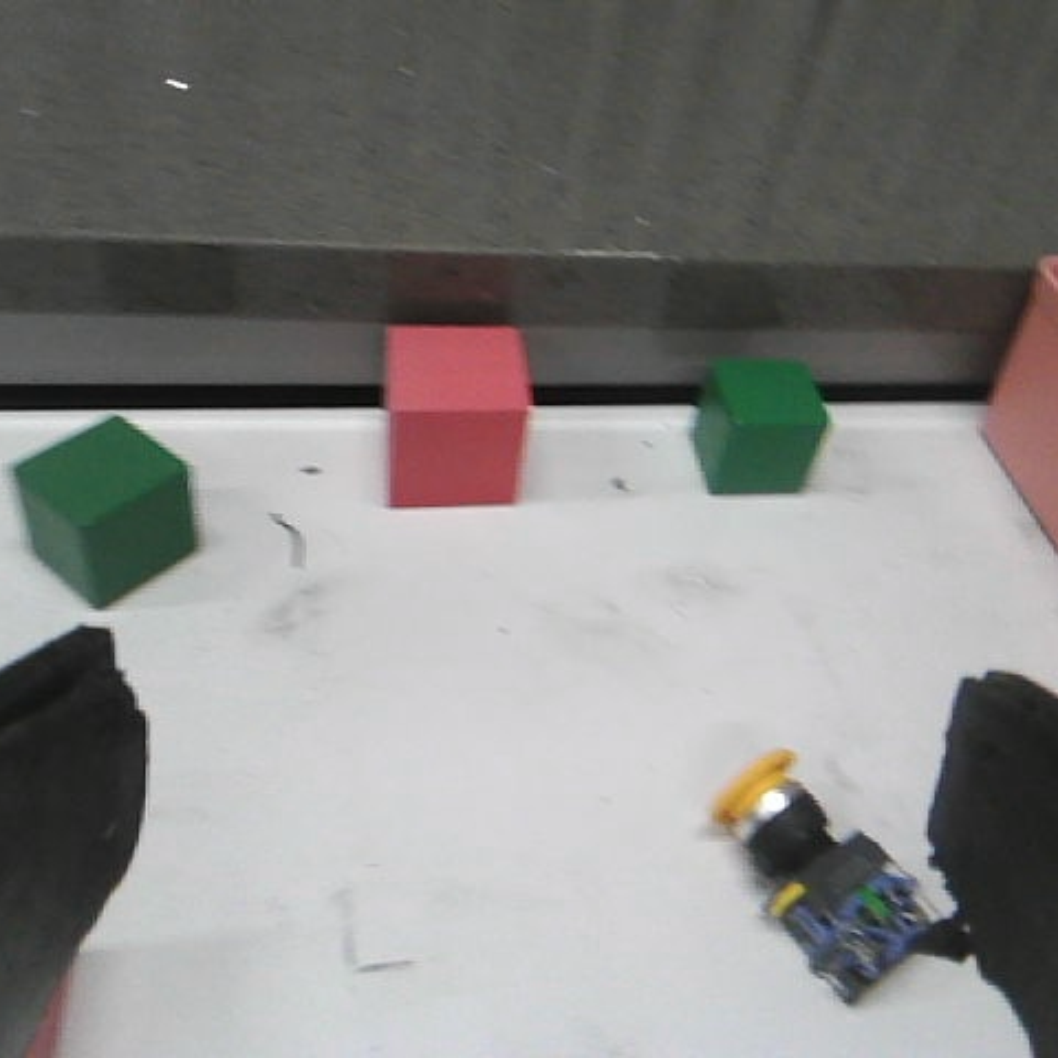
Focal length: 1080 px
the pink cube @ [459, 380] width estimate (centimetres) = 6
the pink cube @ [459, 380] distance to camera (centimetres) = 47
